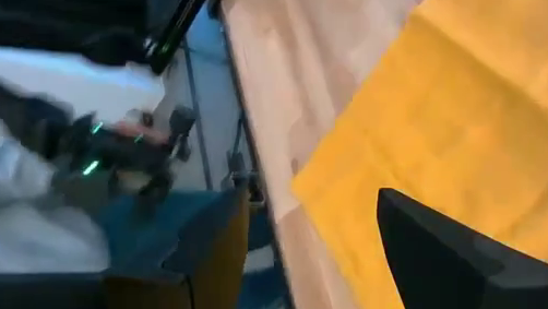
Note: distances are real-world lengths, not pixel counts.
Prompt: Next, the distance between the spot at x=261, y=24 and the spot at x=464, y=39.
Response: 0.312m

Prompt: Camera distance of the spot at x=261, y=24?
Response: 0.512m

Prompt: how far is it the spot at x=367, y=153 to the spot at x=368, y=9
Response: 0.149m

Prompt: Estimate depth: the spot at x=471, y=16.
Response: 0.264m

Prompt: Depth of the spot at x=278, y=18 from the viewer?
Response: 0.480m

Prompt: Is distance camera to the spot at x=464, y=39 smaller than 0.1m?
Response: no

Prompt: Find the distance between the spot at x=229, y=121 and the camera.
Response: 0.547m

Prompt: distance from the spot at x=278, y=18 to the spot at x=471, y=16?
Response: 0.273m

